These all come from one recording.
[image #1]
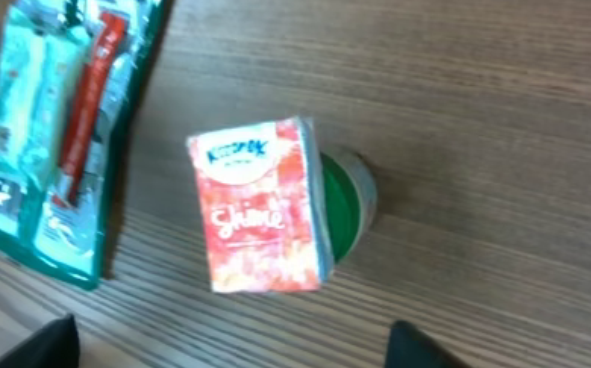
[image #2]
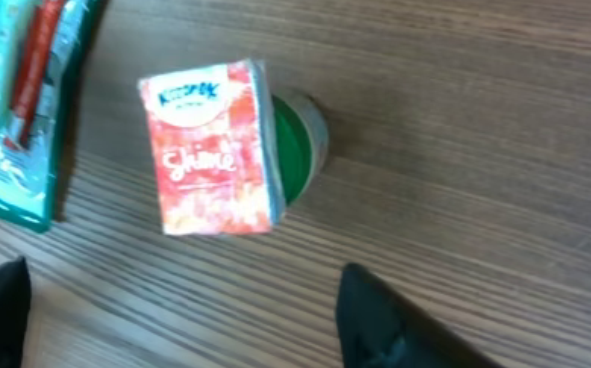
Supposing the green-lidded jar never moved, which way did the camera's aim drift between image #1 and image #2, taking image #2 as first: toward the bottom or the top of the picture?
The top.

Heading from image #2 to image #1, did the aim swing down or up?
Up.

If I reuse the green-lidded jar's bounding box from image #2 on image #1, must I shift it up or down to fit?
Down.

